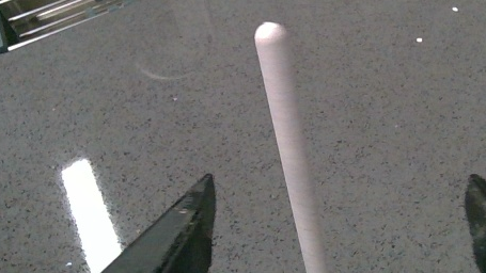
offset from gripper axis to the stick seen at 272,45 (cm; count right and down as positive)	(-1.3, -3.2)
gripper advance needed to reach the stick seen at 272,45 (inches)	0.3
